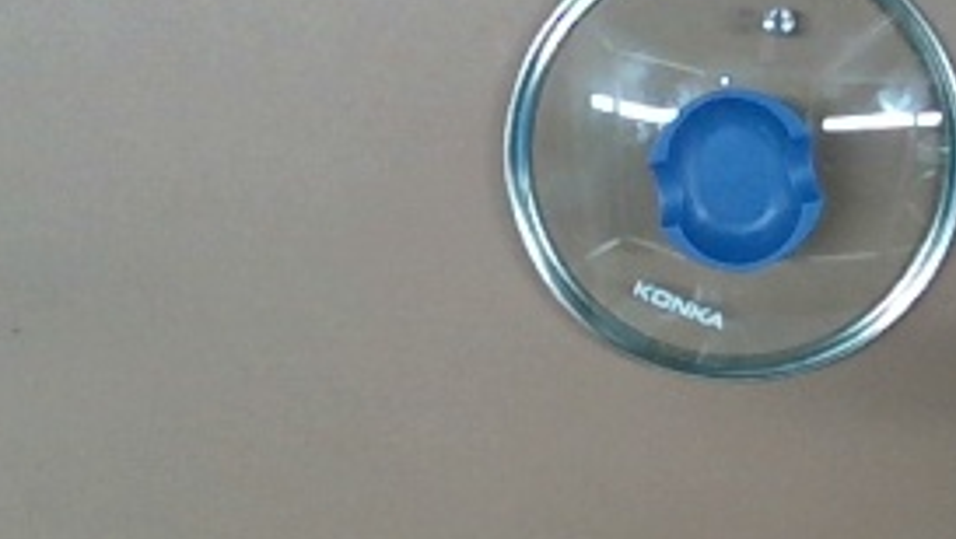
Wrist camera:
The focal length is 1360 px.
1. From where this photo was taken, how far away is the blue knob at (733, 159)?
18 inches
2. How much is the width of the blue knob at (733, 159)?
2 inches
